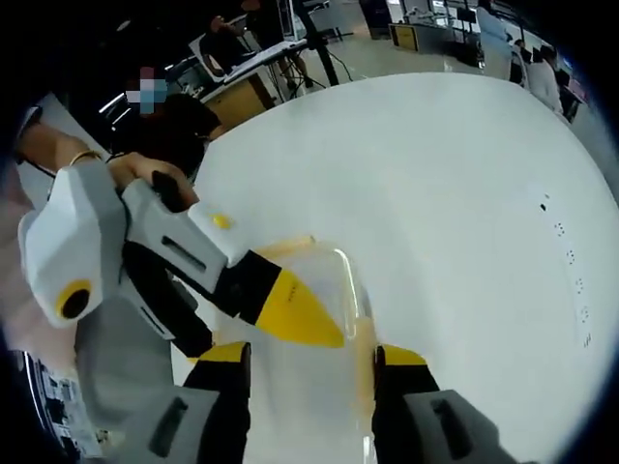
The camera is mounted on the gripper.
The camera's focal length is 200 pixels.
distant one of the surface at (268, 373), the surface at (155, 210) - the surface at (268, 373)
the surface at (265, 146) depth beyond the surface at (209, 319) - 13cm
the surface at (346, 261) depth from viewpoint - 21cm
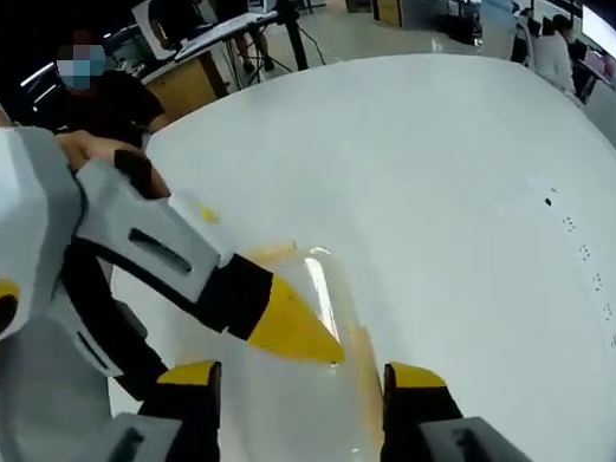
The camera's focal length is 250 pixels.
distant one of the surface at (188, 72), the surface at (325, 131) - the surface at (188, 72)
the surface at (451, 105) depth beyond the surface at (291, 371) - 15cm
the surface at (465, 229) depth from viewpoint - 21cm
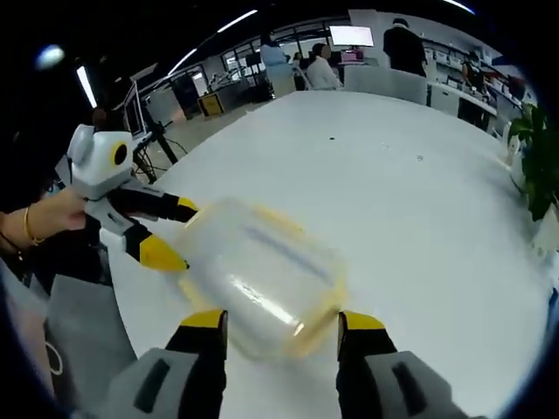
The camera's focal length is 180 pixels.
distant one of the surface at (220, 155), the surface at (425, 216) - the surface at (220, 155)
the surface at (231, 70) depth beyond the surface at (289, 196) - 309cm
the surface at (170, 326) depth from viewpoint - 20cm
